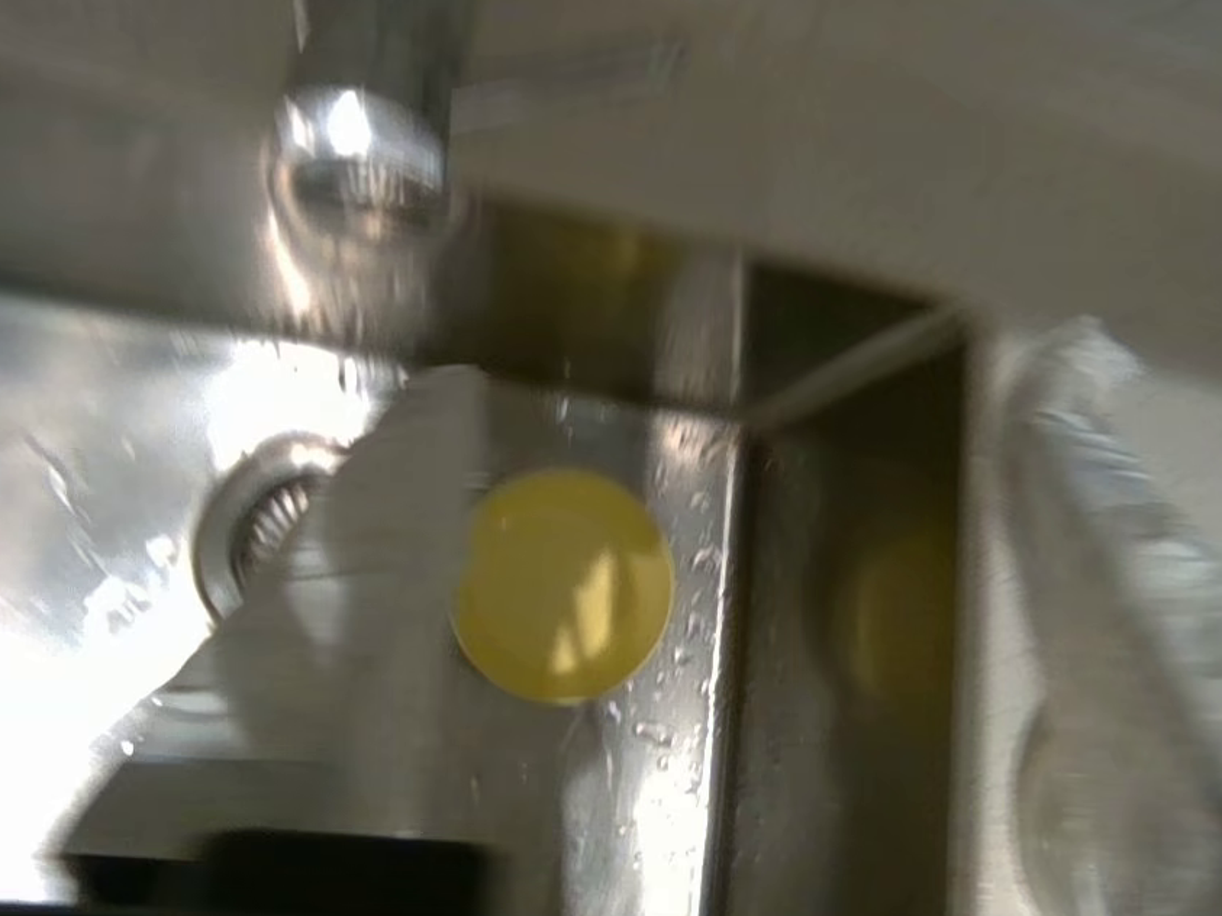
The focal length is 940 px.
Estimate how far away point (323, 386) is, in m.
0.51
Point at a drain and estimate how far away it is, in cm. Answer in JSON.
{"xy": [261, 497], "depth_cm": 49.9}
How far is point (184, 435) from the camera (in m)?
0.49
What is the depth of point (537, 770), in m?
0.52
